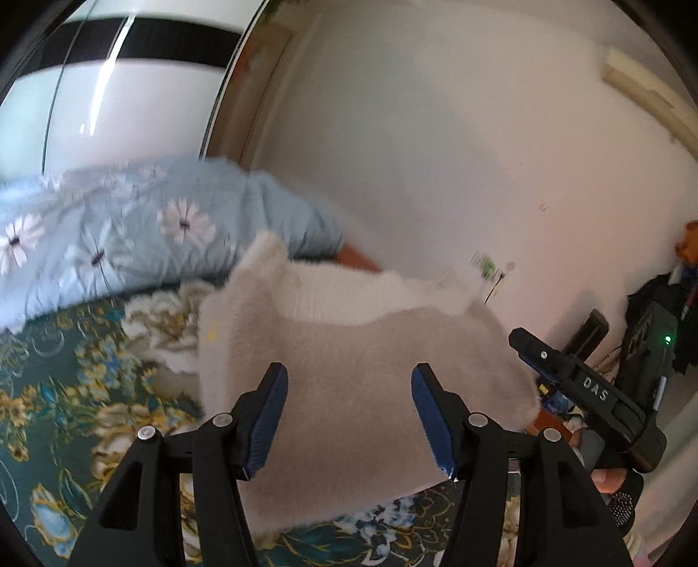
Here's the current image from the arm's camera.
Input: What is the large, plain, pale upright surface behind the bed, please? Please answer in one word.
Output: Wall
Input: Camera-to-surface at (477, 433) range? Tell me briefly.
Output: About 69 millimeters from the camera.
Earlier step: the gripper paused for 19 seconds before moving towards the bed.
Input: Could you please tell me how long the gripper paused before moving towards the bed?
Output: The gripper paused for 19 seconds.
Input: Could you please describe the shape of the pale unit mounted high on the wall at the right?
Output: It is a long, narrow box shape.
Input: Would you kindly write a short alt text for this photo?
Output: A wrist-camera view of dark gripper jaws in front of a fuzzy beige and cream item on a bed with floral fabrics.
